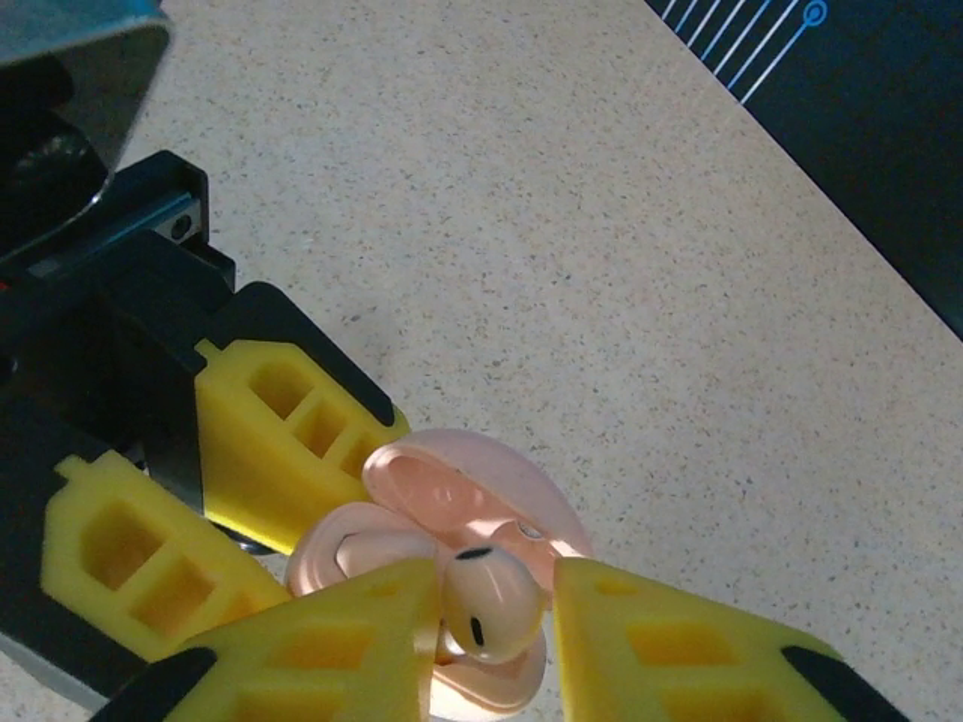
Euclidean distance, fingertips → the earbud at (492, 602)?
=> 1.2 cm
